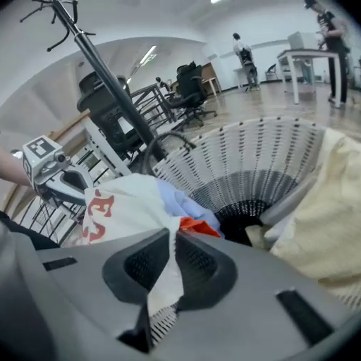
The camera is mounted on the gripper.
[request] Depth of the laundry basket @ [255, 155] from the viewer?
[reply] Somewhere near 244 millimetres.
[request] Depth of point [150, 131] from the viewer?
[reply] Somewhere near 396 millimetres.
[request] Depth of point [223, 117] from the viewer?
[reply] Somewhere near 1424 millimetres.
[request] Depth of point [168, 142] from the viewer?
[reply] Somewhere near 1678 millimetres.
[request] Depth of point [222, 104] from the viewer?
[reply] Somewhere near 2006 millimetres.
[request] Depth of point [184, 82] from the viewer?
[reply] Somewhere near 1512 millimetres.
